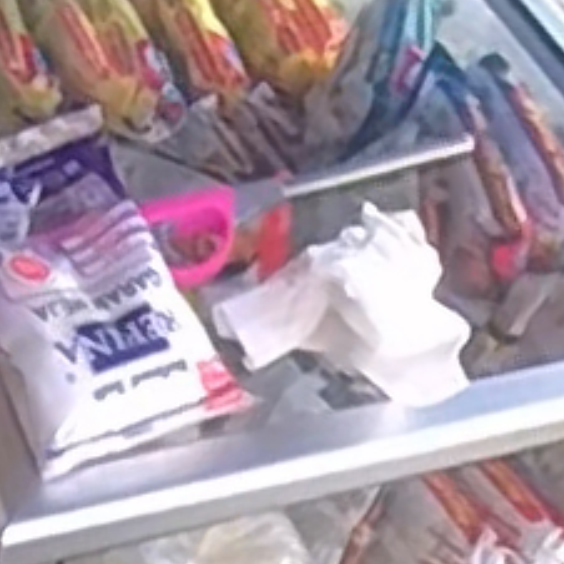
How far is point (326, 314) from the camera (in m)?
0.59
